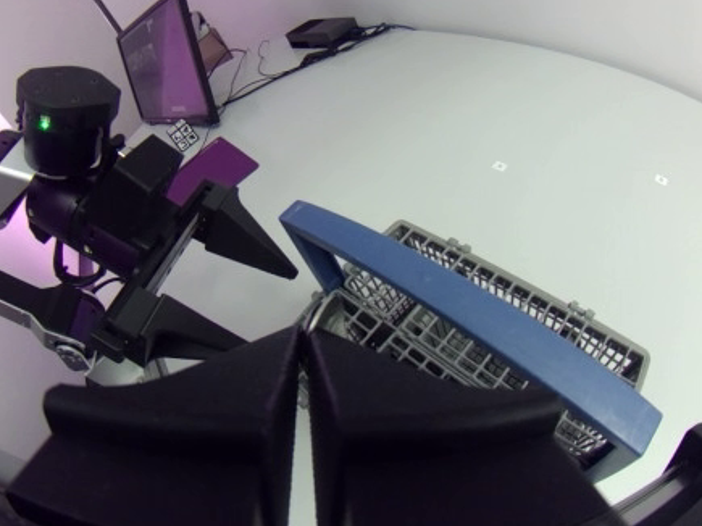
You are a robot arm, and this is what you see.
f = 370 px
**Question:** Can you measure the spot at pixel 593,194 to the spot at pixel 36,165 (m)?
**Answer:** Roughly 0.532 metres in a straight line.

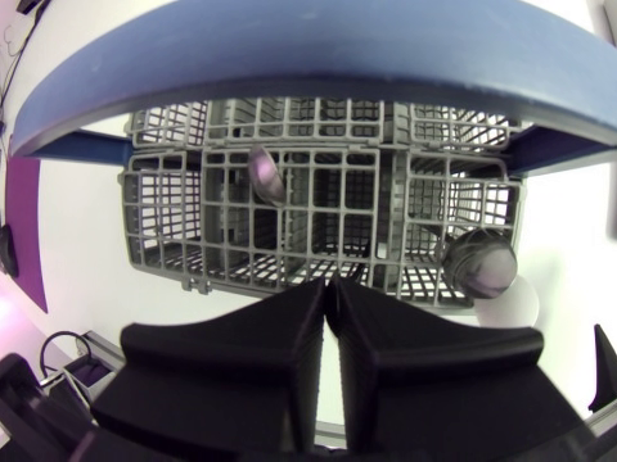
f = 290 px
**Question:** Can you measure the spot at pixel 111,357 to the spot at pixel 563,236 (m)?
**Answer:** Roughly 0.575 metres in a straight line.

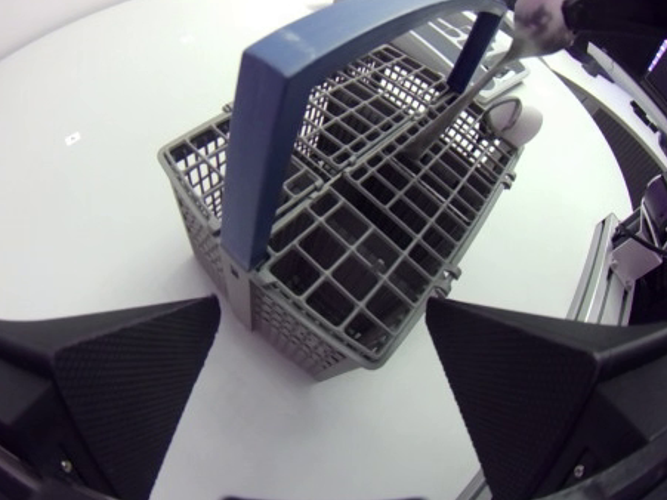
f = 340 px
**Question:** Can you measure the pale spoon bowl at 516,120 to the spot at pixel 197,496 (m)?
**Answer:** Roughly 0.349 metres in a straight line.

